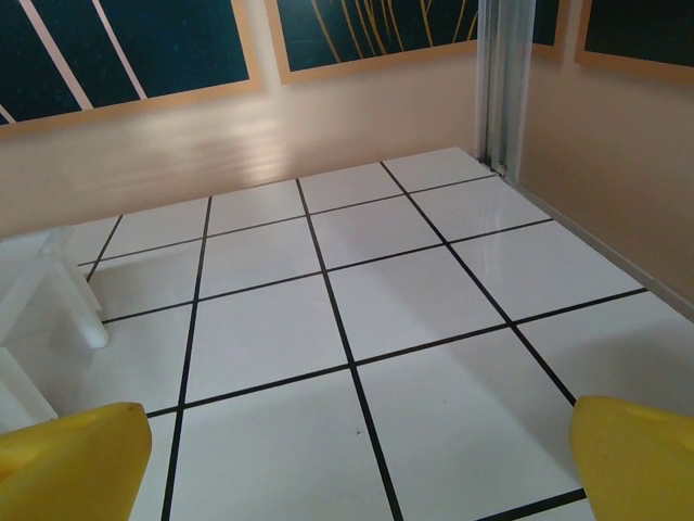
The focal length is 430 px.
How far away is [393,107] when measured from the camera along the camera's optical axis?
0.487 metres

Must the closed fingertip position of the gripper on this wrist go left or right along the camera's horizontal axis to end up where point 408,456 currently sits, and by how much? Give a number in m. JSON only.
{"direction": "right", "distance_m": 0.027}

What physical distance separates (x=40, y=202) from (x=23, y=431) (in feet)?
1.582

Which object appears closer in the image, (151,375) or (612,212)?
(151,375)

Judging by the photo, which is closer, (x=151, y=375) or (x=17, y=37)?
(x=151, y=375)

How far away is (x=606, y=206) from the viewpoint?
1.260ft

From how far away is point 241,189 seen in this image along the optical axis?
0.499m

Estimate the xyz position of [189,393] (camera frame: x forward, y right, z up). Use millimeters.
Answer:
(249, -92, -75)

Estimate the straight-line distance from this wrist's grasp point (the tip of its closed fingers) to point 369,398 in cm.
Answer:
14.2

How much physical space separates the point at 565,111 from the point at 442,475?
372 millimetres

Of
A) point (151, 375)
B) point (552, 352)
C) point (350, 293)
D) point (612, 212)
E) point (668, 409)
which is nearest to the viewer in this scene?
point (668, 409)

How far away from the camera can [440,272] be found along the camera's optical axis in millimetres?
312

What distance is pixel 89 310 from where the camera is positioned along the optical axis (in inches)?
10.64

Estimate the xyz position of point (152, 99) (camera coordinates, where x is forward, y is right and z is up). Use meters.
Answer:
(0.432, -0.197, 0.168)

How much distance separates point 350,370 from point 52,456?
0.619 feet

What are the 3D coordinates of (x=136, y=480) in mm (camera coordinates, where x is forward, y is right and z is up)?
(89, -44, -45)

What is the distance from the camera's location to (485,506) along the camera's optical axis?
0.176m

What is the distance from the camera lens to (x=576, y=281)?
0.284 metres

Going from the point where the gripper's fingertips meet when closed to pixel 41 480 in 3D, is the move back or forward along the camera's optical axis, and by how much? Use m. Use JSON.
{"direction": "back", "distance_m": 0.030}

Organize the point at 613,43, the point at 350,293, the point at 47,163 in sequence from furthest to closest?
1. the point at 47,163
2. the point at 613,43
3. the point at 350,293

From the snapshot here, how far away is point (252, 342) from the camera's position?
278 millimetres

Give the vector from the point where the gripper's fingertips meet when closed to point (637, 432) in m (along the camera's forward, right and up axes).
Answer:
(-0.021, 0.047, 0.006)

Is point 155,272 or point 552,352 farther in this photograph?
point 155,272

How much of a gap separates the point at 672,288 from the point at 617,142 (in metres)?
0.127

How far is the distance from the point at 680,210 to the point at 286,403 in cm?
31.0

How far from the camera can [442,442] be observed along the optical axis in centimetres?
20.2

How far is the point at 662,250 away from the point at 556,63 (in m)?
0.204
